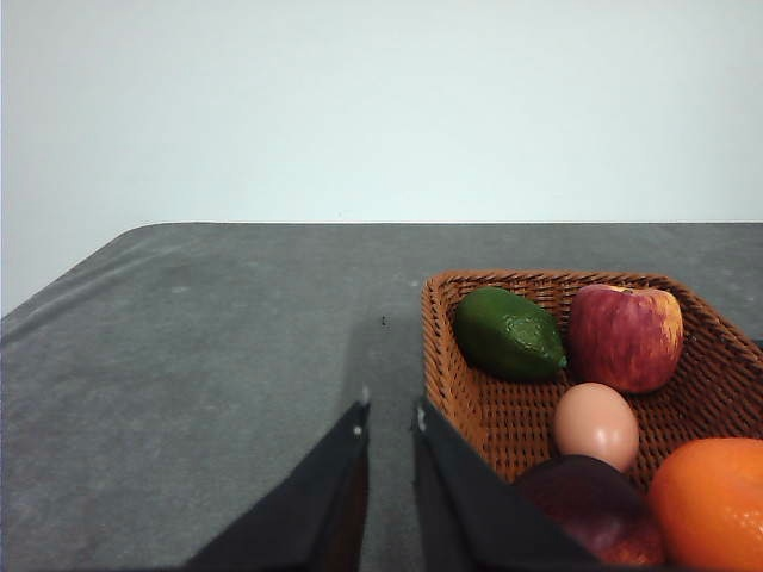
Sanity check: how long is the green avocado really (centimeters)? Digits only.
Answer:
8.3
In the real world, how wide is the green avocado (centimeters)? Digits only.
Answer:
5.6
